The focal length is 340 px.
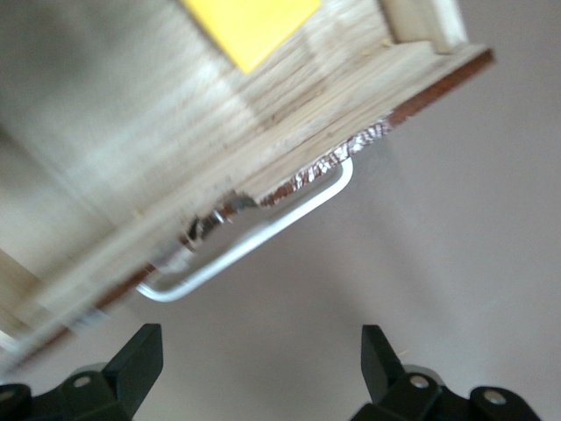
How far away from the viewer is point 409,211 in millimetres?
398

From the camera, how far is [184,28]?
203 mm

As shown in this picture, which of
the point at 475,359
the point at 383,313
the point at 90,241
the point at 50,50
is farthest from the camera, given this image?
the point at 475,359

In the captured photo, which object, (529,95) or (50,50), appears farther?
(529,95)

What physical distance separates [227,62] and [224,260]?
12.8cm

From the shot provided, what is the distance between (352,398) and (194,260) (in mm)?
384

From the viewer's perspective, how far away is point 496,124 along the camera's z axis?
37.3 centimetres

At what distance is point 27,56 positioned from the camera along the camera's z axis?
0.202 m

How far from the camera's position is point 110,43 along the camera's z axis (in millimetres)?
203

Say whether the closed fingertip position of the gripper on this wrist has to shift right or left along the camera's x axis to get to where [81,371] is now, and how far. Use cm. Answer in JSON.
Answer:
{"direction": "left", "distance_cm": 5.3}

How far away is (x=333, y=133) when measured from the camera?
182 millimetres

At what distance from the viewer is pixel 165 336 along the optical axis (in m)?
0.411

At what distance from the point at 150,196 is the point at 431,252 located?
33.8 centimetres

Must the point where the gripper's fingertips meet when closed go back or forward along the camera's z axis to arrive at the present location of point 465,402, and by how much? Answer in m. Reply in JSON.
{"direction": "back", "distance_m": 0.062}

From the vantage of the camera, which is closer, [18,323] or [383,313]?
[18,323]

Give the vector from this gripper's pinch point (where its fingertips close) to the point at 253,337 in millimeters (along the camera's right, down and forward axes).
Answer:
(-27, 94, 266)

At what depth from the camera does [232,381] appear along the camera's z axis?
0.451 m

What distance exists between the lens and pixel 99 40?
7.94 inches

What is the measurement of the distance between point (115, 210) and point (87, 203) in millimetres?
19

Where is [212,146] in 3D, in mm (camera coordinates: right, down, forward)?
(-48, -47, 233)

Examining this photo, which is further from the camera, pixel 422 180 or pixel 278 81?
pixel 422 180

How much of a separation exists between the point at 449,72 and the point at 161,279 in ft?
0.718

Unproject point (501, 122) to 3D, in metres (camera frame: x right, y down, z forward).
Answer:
(0.242, -0.102, 0.373)

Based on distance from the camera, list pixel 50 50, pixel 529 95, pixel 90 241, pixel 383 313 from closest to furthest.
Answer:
1. pixel 50 50
2. pixel 90 241
3. pixel 529 95
4. pixel 383 313

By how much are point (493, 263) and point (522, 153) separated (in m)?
0.144

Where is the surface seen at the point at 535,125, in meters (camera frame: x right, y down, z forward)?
(0.284, -0.100, 0.380)

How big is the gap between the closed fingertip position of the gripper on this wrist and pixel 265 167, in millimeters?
95
